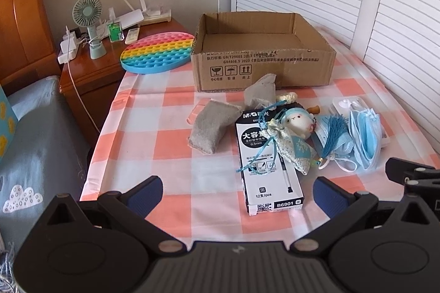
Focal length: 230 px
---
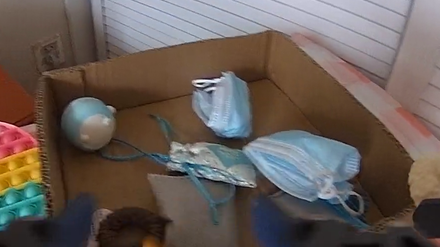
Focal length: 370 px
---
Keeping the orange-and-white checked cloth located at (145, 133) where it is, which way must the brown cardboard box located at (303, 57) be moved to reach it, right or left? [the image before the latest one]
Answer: Left.
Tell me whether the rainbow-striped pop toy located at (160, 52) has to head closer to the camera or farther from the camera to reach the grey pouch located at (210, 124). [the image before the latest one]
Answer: Closer.
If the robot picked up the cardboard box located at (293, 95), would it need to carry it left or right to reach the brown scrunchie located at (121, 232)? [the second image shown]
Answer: Left.
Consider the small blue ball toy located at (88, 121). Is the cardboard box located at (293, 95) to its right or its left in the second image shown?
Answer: Right.
